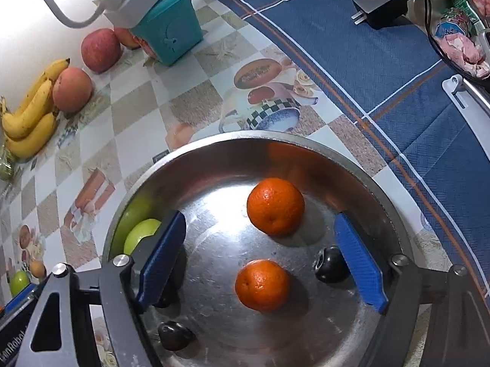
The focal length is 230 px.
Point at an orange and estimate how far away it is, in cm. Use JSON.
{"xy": [275, 203], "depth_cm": 14.5}
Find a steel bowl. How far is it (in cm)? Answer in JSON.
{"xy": [317, 338], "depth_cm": 12.8}
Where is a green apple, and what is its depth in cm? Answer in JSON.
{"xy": [146, 227], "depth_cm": 15.7}
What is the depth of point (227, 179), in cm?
19.0
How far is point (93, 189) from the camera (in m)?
0.217
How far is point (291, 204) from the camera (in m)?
0.145
